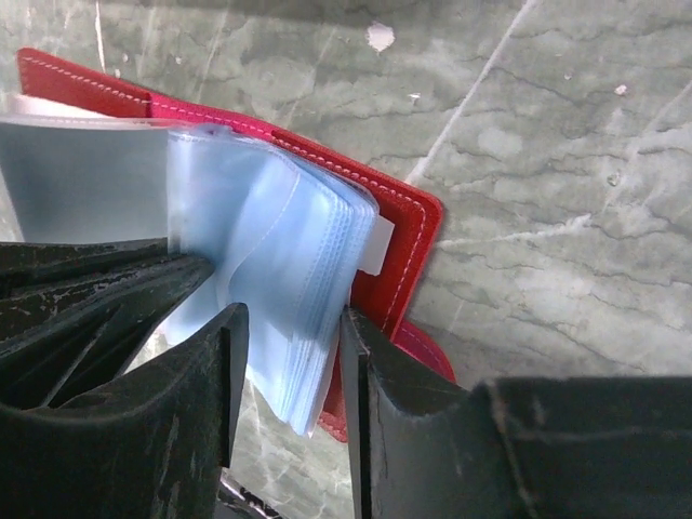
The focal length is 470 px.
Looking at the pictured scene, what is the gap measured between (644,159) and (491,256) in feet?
0.131

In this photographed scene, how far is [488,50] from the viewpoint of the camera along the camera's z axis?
0.353 ft

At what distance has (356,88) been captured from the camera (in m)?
0.127

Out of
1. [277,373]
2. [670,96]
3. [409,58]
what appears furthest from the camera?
[277,373]

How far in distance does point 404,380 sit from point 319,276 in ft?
0.216

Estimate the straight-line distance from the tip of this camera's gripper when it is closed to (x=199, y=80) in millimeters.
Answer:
85

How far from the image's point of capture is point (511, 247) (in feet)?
0.400

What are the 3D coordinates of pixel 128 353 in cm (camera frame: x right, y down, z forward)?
(-7.5, 3.2, 15.5)

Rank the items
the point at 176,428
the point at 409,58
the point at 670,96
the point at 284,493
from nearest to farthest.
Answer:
the point at 176,428
the point at 670,96
the point at 409,58
the point at 284,493

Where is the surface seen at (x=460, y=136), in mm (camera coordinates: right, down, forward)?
(28, -30, 118)

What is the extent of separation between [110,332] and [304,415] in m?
0.072

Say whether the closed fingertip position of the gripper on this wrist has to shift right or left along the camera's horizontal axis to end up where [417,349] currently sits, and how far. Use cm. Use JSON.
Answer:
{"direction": "right", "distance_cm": 3.9}

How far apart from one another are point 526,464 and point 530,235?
0.313 feet

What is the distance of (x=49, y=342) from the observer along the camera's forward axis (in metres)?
0.116

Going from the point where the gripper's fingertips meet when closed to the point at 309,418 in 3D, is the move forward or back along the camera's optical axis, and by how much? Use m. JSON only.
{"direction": "forward", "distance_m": 0.020}

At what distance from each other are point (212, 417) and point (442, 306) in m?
0.073

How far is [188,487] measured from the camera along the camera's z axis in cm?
7.7

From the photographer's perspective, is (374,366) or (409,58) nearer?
(374,366)

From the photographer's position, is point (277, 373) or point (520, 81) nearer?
point (520, 81)

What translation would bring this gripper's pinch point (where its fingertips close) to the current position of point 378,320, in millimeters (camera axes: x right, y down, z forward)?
(27, 1, 2)

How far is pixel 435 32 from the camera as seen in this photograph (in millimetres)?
111

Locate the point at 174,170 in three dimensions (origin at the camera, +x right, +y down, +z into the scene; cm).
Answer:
(-5.8, -3.0, 15.4)

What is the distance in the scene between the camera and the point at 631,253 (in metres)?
0.109

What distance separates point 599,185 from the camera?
0.107 m

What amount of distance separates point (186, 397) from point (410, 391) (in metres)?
0.037

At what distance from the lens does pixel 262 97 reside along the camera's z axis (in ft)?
0.471
